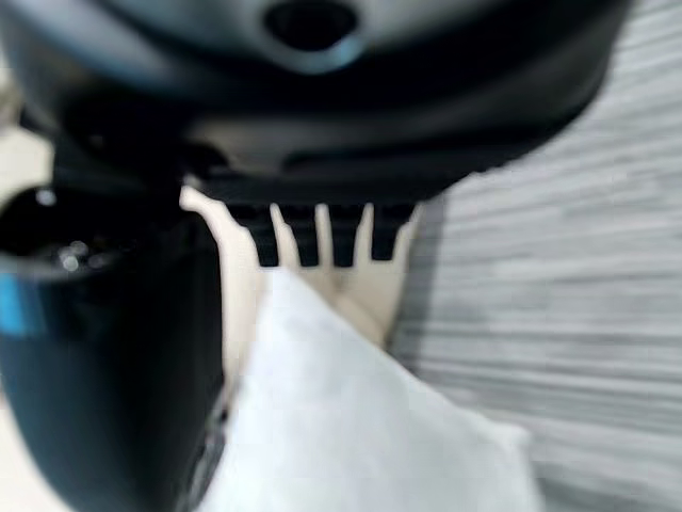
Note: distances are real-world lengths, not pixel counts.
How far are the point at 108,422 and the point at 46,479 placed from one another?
39mm

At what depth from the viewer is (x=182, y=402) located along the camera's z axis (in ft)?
0.29

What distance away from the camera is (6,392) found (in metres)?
0.07

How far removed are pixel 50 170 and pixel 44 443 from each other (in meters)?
0.07

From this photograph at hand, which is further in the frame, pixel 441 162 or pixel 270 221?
pixel 270 221

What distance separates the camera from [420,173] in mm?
68

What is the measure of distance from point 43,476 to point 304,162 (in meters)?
0.11

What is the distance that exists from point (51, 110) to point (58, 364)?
0.05 meters

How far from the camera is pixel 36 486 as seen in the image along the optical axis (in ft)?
0.99

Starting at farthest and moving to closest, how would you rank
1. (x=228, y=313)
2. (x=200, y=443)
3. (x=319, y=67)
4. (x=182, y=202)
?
1. (x=228, y=313)
2. (x=200, y=443)
3. (x=182, y=202)
4. (x=319, y=67)

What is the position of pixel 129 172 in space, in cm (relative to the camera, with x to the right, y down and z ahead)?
(-4.0, -1.8, 6.1)

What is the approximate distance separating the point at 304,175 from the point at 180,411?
0.244 ft

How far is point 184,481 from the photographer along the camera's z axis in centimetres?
11.3

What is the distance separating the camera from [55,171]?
6.1 cm

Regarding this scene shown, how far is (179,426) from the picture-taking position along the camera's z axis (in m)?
0.09

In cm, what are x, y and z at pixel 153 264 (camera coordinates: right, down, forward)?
(-3.8, -0.1, 6.6)

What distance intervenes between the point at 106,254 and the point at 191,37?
0.04 m

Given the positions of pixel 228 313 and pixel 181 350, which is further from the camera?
pixel 228 313

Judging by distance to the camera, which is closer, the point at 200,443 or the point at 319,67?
the point at 319,67

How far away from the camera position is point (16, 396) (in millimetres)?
71

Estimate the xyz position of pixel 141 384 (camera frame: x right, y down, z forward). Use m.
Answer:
(-0.044, 0.026, 0.071)

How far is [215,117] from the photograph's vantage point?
5.0 cm

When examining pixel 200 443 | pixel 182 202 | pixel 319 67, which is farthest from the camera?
pixel 200 443
